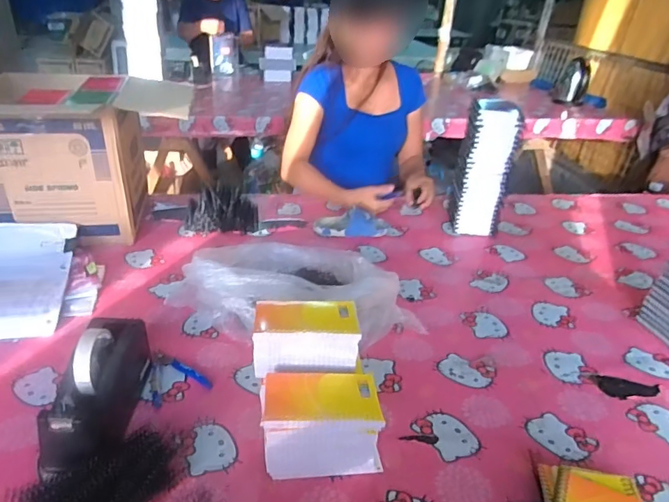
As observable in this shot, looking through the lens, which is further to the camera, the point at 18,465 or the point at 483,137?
the point at 483,137

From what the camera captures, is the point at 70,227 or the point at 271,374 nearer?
the point at 271,374

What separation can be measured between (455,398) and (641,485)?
0.24 meters

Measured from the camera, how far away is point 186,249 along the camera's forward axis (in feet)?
3.58

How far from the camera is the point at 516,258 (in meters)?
1.16

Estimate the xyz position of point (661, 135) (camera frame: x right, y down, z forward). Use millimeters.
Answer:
(1464, -510, 2400)

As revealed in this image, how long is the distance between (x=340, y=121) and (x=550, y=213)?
63.5 centimetres

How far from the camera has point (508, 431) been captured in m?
0.67

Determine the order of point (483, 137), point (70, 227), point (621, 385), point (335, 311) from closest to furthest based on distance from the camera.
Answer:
point (335, 311) → point (621, 385) → point (70, 227) → point (483, 137)

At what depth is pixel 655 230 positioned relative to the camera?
133.3cm

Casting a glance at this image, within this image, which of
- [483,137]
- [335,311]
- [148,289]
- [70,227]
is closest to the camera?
[335,311]

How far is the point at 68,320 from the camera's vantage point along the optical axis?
82.4 cm

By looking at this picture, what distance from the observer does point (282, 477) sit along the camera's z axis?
0.58m

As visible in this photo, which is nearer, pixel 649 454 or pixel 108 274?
pixel 649 454

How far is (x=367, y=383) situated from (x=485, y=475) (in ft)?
0.62

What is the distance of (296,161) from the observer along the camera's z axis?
56.57 inches

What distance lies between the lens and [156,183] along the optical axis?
244.3 centimetres

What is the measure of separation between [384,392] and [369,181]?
92.4cm

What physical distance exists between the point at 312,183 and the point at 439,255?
1.409ft

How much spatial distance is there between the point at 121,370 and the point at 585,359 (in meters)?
0.73

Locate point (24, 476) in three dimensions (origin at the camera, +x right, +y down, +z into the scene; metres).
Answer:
(-0.374, 0.271, 0.550)

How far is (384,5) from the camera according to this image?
133.2 cm

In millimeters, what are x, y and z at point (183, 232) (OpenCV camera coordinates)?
(-357, -41, 1152)
